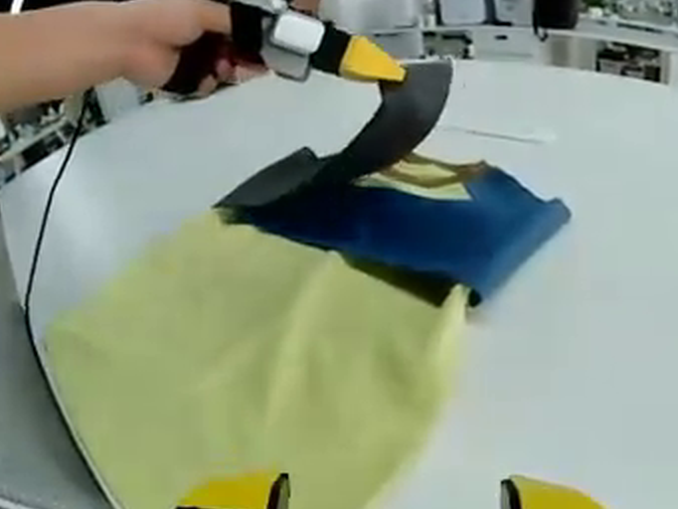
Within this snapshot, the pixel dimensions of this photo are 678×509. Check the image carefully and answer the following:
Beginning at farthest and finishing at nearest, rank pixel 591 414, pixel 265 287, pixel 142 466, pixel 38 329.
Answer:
1. pixel 38 329
2. pixel 265 287
3. pixel 142 466
4. pixel 591 414

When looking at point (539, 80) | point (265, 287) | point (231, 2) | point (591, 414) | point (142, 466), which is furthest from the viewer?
point (539, 80)

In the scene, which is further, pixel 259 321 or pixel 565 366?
pixel 259 321

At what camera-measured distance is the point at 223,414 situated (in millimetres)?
227

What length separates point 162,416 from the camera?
0.768 ft

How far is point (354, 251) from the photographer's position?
0.33 m

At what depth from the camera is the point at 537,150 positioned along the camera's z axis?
0.46 metres

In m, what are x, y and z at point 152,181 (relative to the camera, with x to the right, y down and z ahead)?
(-0.312, -0.123, 0.646)

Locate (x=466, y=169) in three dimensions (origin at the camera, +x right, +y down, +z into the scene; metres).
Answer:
(0.132, -0.090, 0.421)

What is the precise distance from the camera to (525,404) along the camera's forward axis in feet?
0.64

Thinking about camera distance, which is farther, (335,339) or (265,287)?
(265,287)

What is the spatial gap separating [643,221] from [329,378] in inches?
11.87

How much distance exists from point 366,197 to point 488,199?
0.12m

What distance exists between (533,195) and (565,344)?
0.610ft

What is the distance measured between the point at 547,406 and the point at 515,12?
98.87 inches

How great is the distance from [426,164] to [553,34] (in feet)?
7.09

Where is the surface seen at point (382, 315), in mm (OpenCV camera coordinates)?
(28, 40, 272)

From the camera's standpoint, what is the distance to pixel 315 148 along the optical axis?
0.59 m

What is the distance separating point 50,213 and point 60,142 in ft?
16.76

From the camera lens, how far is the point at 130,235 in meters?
0.48

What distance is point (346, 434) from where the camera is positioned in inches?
7.94

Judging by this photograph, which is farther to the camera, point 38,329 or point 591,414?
point 38,329

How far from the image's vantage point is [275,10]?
0.785 feet
